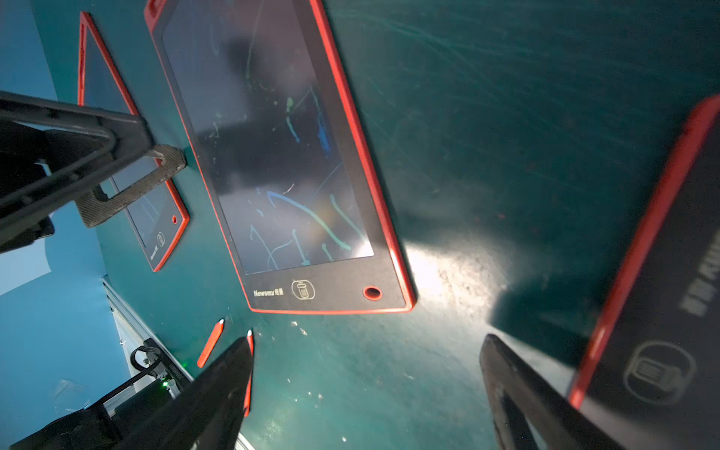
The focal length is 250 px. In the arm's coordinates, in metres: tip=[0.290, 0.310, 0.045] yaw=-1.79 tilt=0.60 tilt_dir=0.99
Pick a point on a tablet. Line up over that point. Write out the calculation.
Tablet: at (251, 61)
Going straight down, the gripper lands at: (407, 312)
Gap right in the image ≈ -0.096 m
Gap up in the image ≈ 0.112 m
Image right, in the arm's axes = (cos(yaw), sin(yaw)) = (cos(-1.79), sin(-1.79)) = (-0.217, -0.976)
Image up, in the arm's axes = (-sin(yaw), cos(yaw)) = (0.976, -0.217)
Move = gap right × image right + gap up × image up = -0.096 × (-0.217, -0.976) + 0.112 × (0.976, -0.217) = (0.130, 0.069) m
Goal = tip + move = (0.290, 0.310) + (0.130, 0.069) = (0.420, 0.379) m
Length of the move = √(0.130² + 0.069²) = 0.147 m
Lined up before moving (within 0.02 m)? 0.147 ≥ 0.02, so no
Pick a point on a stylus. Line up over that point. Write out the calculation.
Stylus: at (216, 333)
Going straight down, the gripper lands at: (407, 312)
Gap right in the image ≈ -0.200 m
Gap up in the image ≈ -0.103 m
Image right, in the arm's axes = (cos(yaw), sin(yaw)) = (cos(-1.79), sin(-1.79)) = (-0.217, -0.976)
Image up, in the arm's axes = (-sin(yaw), cos(yaw)) = (0.976, -0.217)
Move = gap right × image right + gap up × image up = -0.200 × (-0.217, -0.976) + (-0.103) × (0.976, -0.217) = (-0.057, 0.218) m
Goal = tip + move = (0.290, 0.310) + (-0.057, 0.218) = (0.233, 0.528) m
Length of the move = √((-0.057)² + 0.218²) = 0.225 m
Lined up before moving (within 0.02 m)? 0.225 ≥ 0.02, so no
